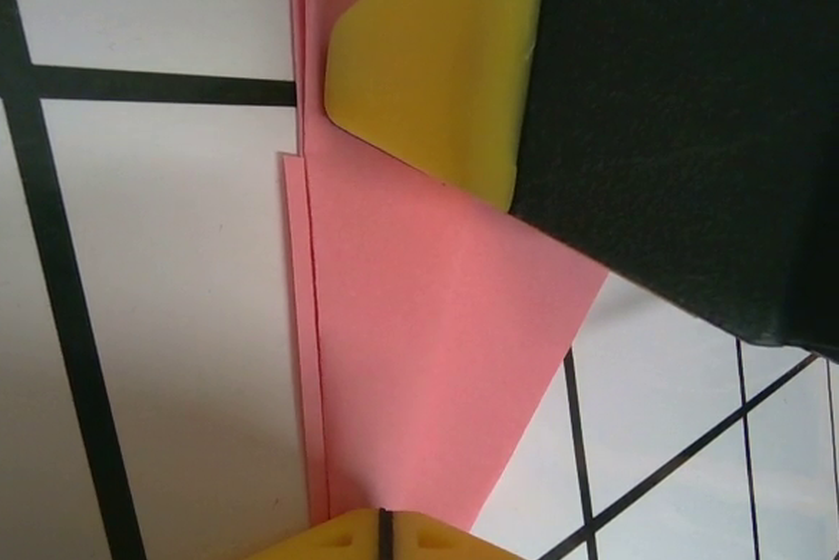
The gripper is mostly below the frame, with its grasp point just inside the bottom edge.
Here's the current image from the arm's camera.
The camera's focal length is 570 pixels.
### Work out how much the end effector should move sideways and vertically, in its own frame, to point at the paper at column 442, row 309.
Right by 1 centimetre; up by 3 centimetres

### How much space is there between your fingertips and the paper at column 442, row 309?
About 4 centimetres

